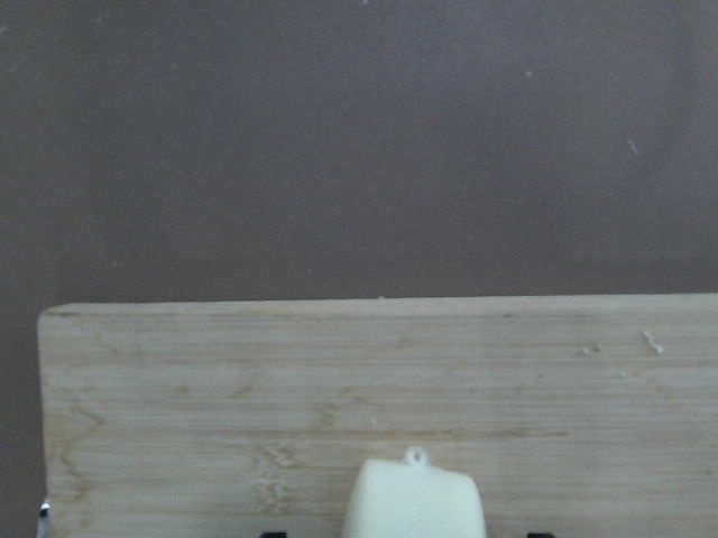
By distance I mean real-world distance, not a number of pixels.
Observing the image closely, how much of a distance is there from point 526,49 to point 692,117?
2.23 inches

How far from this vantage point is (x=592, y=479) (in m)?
0.152

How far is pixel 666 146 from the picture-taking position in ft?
0.541

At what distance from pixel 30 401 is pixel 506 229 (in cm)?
17.3

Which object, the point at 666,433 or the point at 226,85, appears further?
the point at 226,85

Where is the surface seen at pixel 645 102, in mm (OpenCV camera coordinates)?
(91, -53, 165)

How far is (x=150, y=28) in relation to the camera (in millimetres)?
172

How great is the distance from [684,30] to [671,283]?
0.080 metres

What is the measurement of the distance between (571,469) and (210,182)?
14.4 centimetres

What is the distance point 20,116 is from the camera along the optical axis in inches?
6.93

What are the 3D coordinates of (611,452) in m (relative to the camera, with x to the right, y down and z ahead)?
(0.073, 0.054, 0.151)

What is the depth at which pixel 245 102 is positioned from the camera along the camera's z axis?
0.564 ft

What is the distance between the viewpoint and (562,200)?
167 mm

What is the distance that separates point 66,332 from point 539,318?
142 mm

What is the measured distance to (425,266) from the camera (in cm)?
17.1

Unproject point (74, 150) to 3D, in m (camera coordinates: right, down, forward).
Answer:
(-0.097, -0.040, 0.176)

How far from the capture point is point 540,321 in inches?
5.94

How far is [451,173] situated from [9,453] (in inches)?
7.11

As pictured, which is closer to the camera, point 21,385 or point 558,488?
point 558,488

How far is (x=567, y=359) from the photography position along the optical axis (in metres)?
0.151

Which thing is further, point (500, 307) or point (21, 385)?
point (21, 385)
